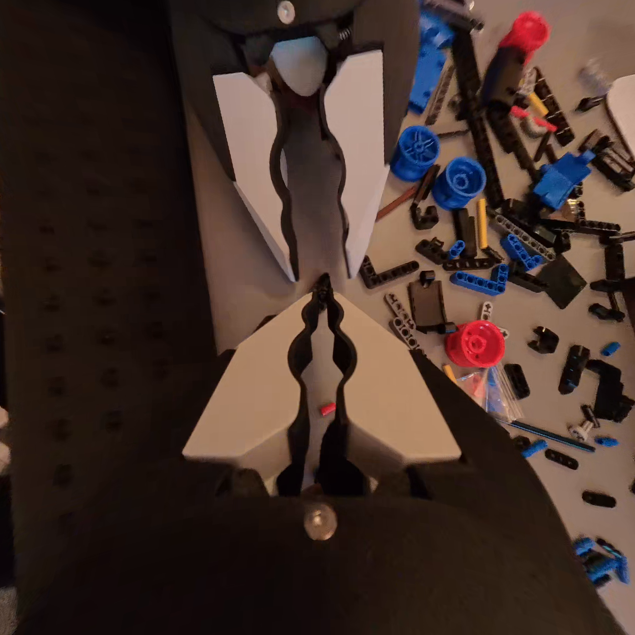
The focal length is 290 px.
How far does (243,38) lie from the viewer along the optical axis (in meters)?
0.121

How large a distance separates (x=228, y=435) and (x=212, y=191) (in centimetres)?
17.7

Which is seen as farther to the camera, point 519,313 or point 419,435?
point 519,313

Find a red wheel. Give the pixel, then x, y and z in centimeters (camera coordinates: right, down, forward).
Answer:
(476,344), at (10.9, 1.9, 19.3)

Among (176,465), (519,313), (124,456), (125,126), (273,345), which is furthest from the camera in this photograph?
(519,313)

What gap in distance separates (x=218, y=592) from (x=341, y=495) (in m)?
0.153

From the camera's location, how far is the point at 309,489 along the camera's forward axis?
17.2 cm

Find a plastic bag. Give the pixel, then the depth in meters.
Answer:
(496, 391), 0.183 meters

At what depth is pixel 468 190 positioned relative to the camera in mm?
211

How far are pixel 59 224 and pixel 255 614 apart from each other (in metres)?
0.200

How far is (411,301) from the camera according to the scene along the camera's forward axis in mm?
202

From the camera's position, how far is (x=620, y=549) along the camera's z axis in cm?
19.2

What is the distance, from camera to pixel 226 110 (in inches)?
5.14

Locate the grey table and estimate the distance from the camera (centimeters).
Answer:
(611, 498), 19.1 centimeters

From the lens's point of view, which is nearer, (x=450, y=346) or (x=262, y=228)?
(x=262, y=228)

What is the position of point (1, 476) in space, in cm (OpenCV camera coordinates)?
(-25.3, 12.8, 23.4)

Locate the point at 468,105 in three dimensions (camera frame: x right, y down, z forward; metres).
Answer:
(0.117, -0.162, 0.222)

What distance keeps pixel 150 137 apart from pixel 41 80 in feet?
0.215

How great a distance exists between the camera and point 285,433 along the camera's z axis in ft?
0.224

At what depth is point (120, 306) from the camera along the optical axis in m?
0.158
